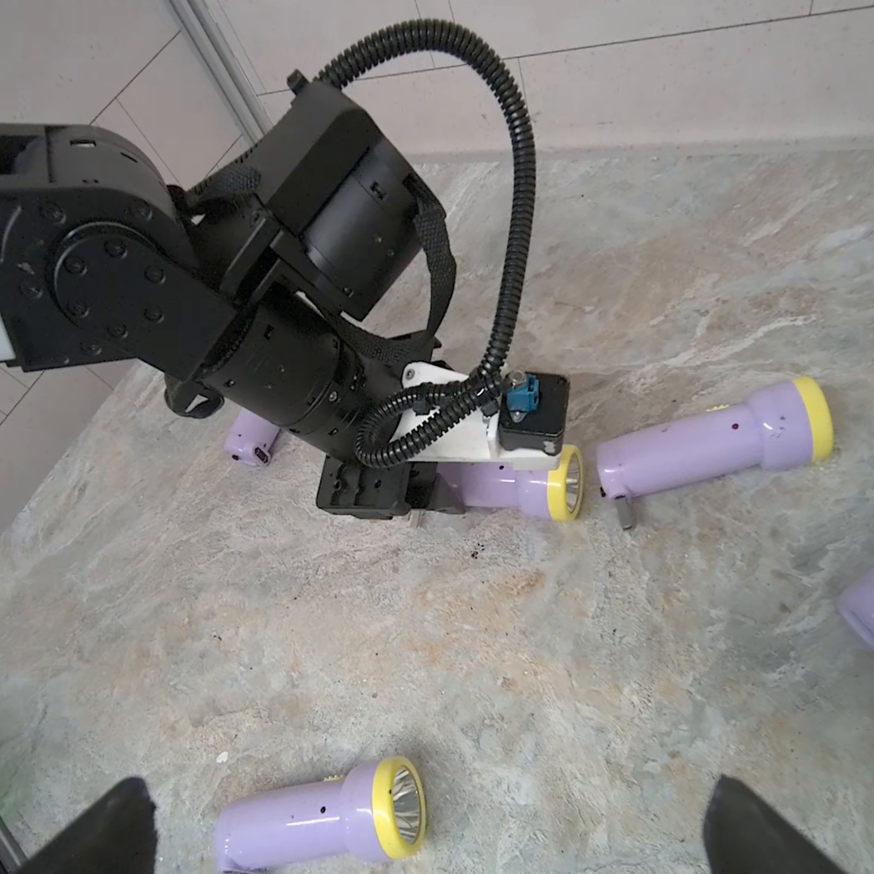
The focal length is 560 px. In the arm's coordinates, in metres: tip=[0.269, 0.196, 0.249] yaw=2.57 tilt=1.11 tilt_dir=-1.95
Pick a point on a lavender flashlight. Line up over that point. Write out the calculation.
Lavender flashlight: at (776, 434)
Where the gripper would land: (602, 872)
Gap right in the image ≈ 0.131 m
Gap up in the image ≈ 0.185 m
Image right, in the arm's axes = (cos(yaw), sin(yaw)) = (cos(2.57), sin(2.57)) = (-0.841, 0.541)
Image up, in the arm's axes = (-sin(yaw), cos(yaw)) = (-0.541, -0.841)
Move = gap right · image right + gap up · image up = 0.131 · (-0.841, 0.541) + 0.185 · (-0.541, -0.841) = (-0.210, -0.085) m
New position = tip + move = (0.269, 0.196) + (-0.210, -0.085) = (0.059, 0.111) m
Length of the move = √((-0.210)² + (-0.085)²) = 0.227 m
Lined up to begin with (within 0.02 m)? 0.227 ≥ 0.02, so no
